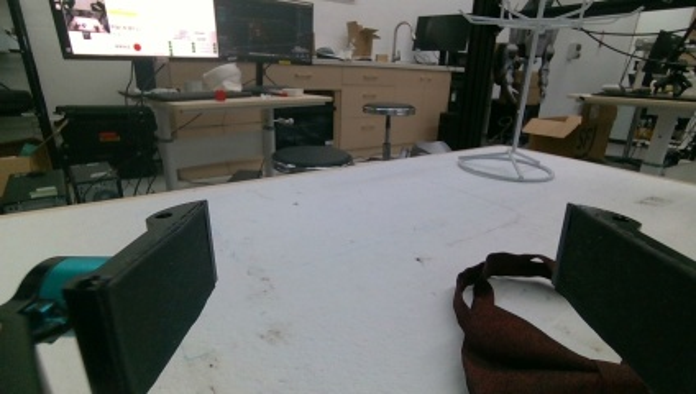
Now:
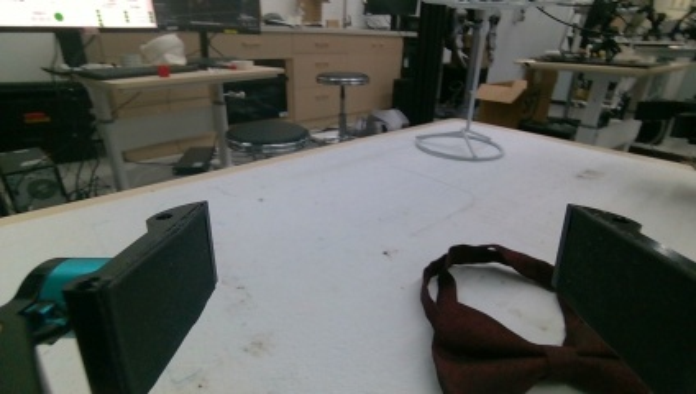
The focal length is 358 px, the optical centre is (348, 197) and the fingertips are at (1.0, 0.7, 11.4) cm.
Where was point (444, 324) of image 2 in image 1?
[476, 327]
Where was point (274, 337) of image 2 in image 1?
[293, 327]
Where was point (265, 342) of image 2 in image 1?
[282, 331]
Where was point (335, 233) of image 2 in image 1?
[367, 238]
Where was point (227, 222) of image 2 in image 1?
[259, 220]
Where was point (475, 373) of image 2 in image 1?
[511, 381]
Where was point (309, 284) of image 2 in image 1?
[335, 282]
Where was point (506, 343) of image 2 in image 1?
[549, 353]
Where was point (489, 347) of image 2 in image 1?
[529, 355]
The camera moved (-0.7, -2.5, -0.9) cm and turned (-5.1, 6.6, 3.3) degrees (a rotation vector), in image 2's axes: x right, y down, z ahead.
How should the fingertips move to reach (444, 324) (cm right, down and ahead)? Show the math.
Match in image 1: (476, 327)
Lens distortion: small
With the camera's turn undone = (476, 327) rotated by (5.1, -6.6, -3.3) degrees = (434, 282)
Shift in y = 282 − 324 = -42 px
Pixels from centre = 282 − 197 = 85 px
Depth = (focal length × move down − pixels from centre × move ahead) ÷ shift = (358 × (-2.5) − 85 × (-0.9)) ÷ (-42) = (-895 − (-76.5)) ÷ (-42) = -818.5 ÷ (-42) = 19.5 cm
Right of the camera = (x − centre x) × depth ÷ focal length = (444 − 348) × 19.5 ÷ 358 = 5.2 cm
Down from the camera = (y − centre y) × depth ÷ focal length = (324 − 197) × 19.5 ÷ 358 = 6.9 cm
Offset = (right, down, depth) − fingertips = (5.2, 6.9, 19.5) − (1.0, 0.7, 11.4) = (4.2, 6.2, 8.1) cm
Is that point where the fingertips would close? no
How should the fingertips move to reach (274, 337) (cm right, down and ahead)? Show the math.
Match in image 1: (293, 327)
Lens distortion: small
With the camera's turn undone = (293, 327) rotated by (5.1, -6.6, -3.3) degrees = (259, 299)
Shift in y = 299 − 337 = -38 px
Pixels from centre = 299 − 197 = 102 px
Depth = (focal length × move down − pixels from centre × move ahead) ÷ shift = (358 × (-2.5) − 102 × (-0.9)) ÷ (-38) = (-895 − (-91.8)) ÷ (-38) = -803.2 ÷ (-38) = 21.1 cm
Right of the camera = (x − centre x) × depth ÷ focal length = (274 − 348) × 21.1 ÷ 358 = -4.4 cm
Down from the camera = (y − centre y) × depth ÷ focal length = (337 − 197) × 21.1 ÷ 358 = 8.3 cm
Offset = (right, down, depth) − fingertips = (-4.4, 8.3, 21.1) − (1.0, 0.7, 11.4) = (-5.4, 7.6, 9.7) cm
Is that point where the fingertips would close? no
